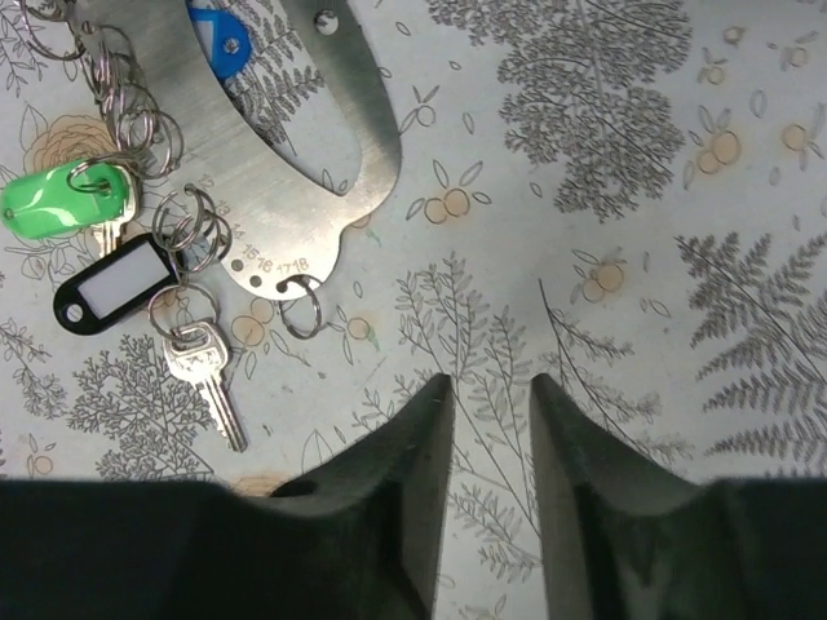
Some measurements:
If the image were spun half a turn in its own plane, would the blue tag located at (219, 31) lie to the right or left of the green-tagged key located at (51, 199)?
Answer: left
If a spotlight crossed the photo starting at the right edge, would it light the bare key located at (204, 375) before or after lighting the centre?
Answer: after
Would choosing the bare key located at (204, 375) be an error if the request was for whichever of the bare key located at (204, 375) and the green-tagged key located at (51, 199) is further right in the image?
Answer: no
